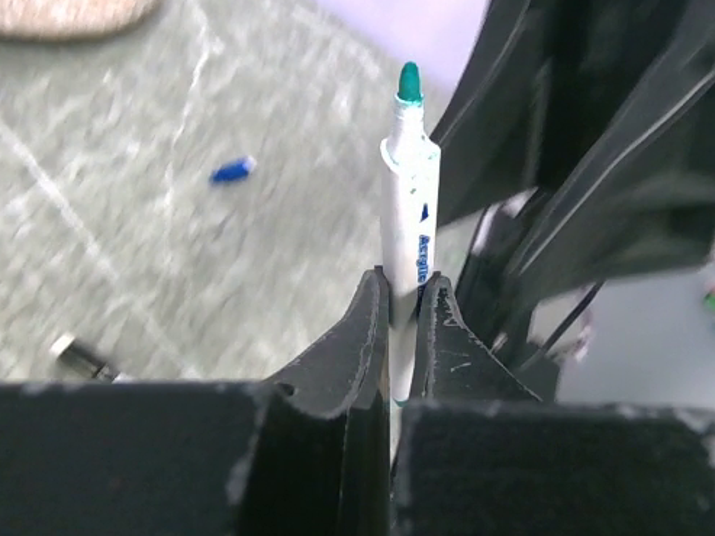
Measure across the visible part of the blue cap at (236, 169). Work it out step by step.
True span ≈ 3.8 cm
Edges: (211, 180), (254, 163)
Span in the image = √((254 - 211)² + (180 - 163)²) = 46 px
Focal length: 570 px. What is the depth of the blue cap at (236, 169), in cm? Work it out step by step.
Depth = focal length × true span / span in the image = 570 × 3.8 / 46 = 47.1 cm
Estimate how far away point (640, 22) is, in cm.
18.2
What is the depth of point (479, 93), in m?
0.178
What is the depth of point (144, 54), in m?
0.509
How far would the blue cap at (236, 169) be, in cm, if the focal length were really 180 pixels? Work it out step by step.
Depth = focal length × true span / span in the image = 180 × 3.8 / 46 = 14.9 cm
